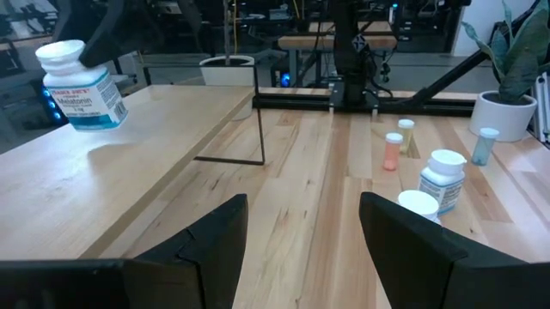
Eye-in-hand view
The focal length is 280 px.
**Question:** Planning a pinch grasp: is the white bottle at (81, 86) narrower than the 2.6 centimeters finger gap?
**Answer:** no

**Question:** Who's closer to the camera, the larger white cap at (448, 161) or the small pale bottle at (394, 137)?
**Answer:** larger white cap

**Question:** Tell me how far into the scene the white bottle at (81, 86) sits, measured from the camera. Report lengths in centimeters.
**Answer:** 25.1

